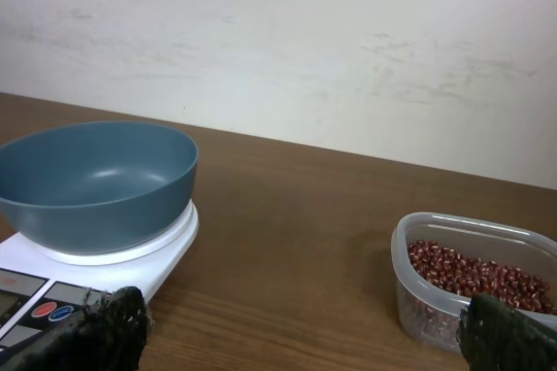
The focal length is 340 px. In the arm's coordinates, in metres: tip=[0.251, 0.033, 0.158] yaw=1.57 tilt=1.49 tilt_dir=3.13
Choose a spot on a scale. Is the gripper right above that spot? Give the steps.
Scale: pixel (39, 281)
Where the gripper would land: below the image
Gap right in the image ≈ -0.207 m
Gap up in the image ≈ 0.131 m
Image right, in the arm's axes = (cos(yaw), sin(yaw)) = (cos(1.57), sin(1.57)) = (0.001, 1.000)
Image up, in the arm's axes = (-sin(yaw), cos(yaw)) = (-1.000, 0.001)
Move = gap right × image right + gap up × image up = -0.207 × (0.001, 1.000) + 0.131 × (-1.000, 0.001) = (-0.131, -0.207) m
Target = tip + move = (0.251, 0.033) + (-0.131, -0.207) = (0.120, -0.174) m
Distance to move = √((-0.131)² + (-0.207)²) = 0.245 m
Lined up (within 0.02 m)? 0.245 ≥ 0.02, so no
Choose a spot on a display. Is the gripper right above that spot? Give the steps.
Display: pixel (3, 299)
Where the gripper would land: below the image
Gap right in the image ≈ -0.223 m
Gap up in the image ≈ 0.114 m
Image right, in the arm's axes = (cos(yaw), sin(yaw)) = (cos(1.57), sin(1.57)) = (0.001, 1.000)
Image up, in the arm's axes = (-sin(yaw), cos(yaw)) = (-1.000, 0.001)
Move = gap right × image right + gap up × image up = -0.223 × (0.001, 1.000) + 0.114 × (-1.000, 0.001) = (-0.114, -0.223) m
Target = tip + move = (0.251, 0.033) + (-0.114, -0.223) = (0.137, -0.190) m
Distance to move = √((-0.114)² + (-0.223)²) = 0.250 m
Lined up (within 0.02 m)? 0.250 ≥ 0.02, so no
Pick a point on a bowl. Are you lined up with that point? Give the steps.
Bowl: pixel (88, 181)
Where the gripper would land: below the image
Gap right in the image ≈ -0.228 m
Gap up in the image ≈ 0.246 m
Image right, in the arm's axes = (cos(yaw), sin(yaw)) = (cos(1.57), sin(1.57)) = (0.001, 1.000)
Image up, in the arm's axes = (-sin(yaw), cos(yaw)) = (-1.000, 0.001)
Move = gap right × image right + gap up × image up = -0.228 × (0.001, 1.000) + 0.246 × (-1.000, 0.001) = (-0.246, -0.228) m
Target = tip + move = (0.251, 0.033) + (-0.246, -0.228) = (0.005, -0.195) m
Distance to move = √((-0.246)² + (-0.228)²) = 0.335 m
Lined up (within 0.02 m)? 0.335 ≥ 0.02, so no
